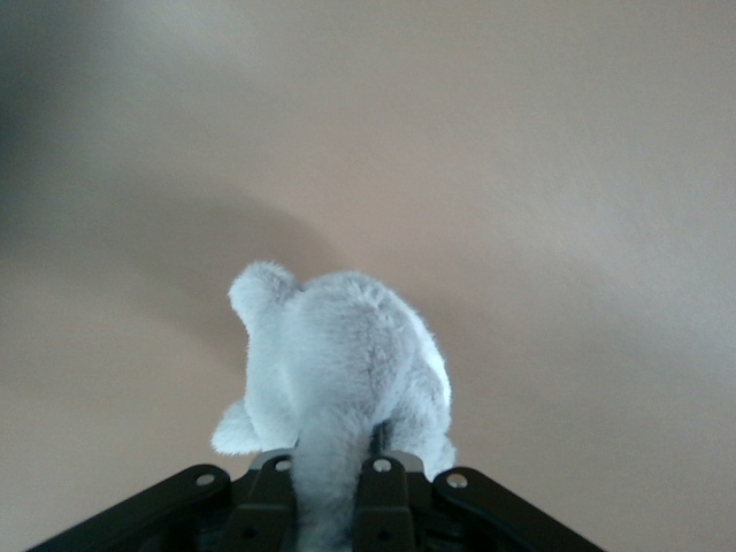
**Question:** Is pixel <312, 312> or pixel <451, 197> the nearer one? Format: JSON
**Answer:** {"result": "pixel <312, 312>"}

**Question:** What is the depth value of the small pale grey plush toy at <339, 358> in cm? Format: JSON
**Answer:** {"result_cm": 15.4}

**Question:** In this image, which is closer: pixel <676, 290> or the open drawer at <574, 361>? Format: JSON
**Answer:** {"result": null}

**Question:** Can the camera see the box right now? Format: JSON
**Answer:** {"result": false}

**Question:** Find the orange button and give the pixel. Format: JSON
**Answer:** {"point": null}

